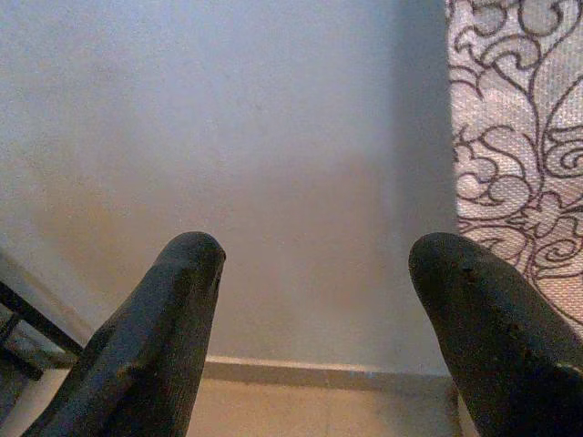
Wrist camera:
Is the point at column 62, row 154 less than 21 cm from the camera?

No.

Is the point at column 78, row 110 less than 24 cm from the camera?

No.

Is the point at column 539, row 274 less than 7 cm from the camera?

No.

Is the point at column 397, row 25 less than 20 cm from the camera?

No.

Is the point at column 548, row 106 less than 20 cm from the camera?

Yes.

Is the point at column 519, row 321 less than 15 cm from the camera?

Yes.

